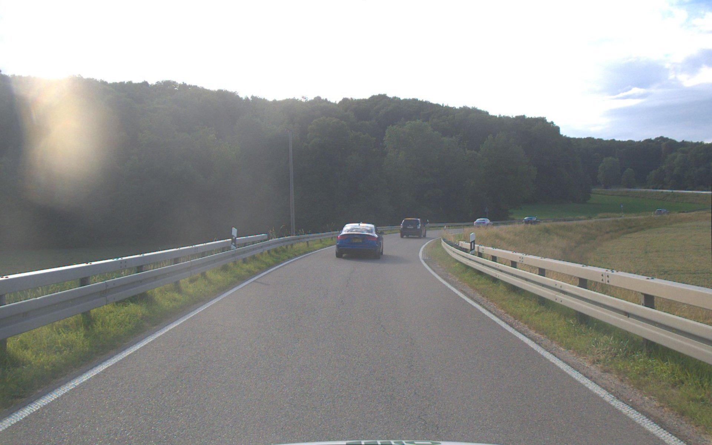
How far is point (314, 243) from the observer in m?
33.9

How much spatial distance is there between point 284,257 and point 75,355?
1532 centimetres

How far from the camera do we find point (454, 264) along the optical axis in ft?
70.1

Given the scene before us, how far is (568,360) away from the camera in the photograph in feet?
24.1

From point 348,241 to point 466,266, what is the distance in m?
6.11

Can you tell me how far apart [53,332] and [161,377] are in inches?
52.5

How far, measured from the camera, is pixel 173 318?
9787mm

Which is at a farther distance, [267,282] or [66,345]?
[267,282]

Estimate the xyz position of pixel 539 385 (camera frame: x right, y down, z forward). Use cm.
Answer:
(182, 163, 616)

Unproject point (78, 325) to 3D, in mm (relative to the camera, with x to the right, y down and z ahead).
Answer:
(-3391, 1222, 7177)

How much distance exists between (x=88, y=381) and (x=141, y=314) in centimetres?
303

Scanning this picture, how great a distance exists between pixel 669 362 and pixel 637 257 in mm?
68241

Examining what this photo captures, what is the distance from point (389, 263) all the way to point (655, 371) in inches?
642

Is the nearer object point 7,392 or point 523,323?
point 7,392

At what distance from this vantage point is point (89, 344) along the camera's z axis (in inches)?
297

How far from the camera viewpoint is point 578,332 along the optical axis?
8383mm

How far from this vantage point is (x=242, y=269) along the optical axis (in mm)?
17049

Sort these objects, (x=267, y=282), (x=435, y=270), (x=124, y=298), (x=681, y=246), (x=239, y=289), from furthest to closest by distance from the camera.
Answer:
(x=681, y=246) > (x=435, y=270) > (x=267, y=282) > (x=239, y=289) > (x=124, y=298)

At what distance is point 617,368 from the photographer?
668cm

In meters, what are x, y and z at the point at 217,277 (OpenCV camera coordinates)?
(-3.51, 1.35, 14.54)

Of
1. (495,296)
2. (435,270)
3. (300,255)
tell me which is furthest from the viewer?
(300,255)

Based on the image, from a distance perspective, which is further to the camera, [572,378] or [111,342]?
[111,342]

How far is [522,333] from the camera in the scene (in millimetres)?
9050
